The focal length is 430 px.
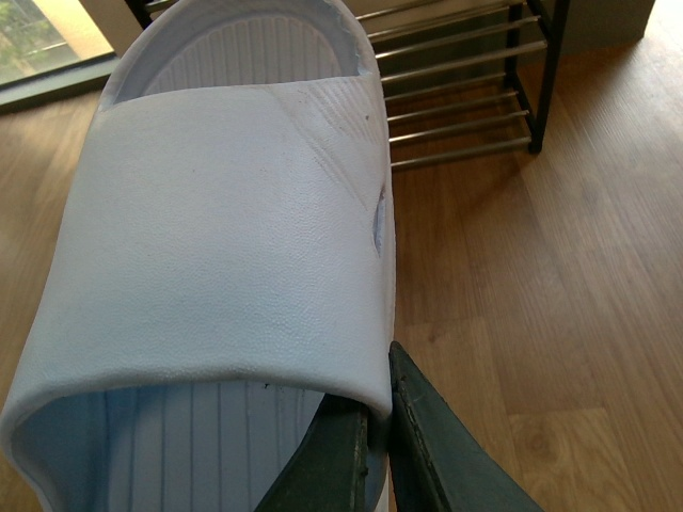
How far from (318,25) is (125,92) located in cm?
5.6

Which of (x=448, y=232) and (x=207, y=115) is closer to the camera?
(x=207, y=115)

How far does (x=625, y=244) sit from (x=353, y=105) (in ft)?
1.866

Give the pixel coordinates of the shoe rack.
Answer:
(459, 96)

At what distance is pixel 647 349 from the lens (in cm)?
47.3

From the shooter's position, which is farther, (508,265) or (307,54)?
(508,265)

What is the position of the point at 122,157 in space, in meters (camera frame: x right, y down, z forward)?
(-0.047, -0.022, 0.090)

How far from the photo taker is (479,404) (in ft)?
1.574

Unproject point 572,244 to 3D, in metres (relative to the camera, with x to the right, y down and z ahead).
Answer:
(0.303, -0.021, 0.555)

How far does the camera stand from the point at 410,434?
0.070 m

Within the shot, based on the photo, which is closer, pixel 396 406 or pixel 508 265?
pixel 396 406

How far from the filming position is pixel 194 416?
0.393 ft

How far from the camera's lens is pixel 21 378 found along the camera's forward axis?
72 mm

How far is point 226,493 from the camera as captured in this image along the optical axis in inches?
4.40

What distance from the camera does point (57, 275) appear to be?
82 millimetres

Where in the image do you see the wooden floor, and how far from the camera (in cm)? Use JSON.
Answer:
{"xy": [555, 321], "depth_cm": 51.0}

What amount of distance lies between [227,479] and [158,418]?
0.082 ft

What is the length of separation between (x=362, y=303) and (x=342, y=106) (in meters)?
0.046

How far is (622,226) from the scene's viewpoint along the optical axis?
1.808 ft
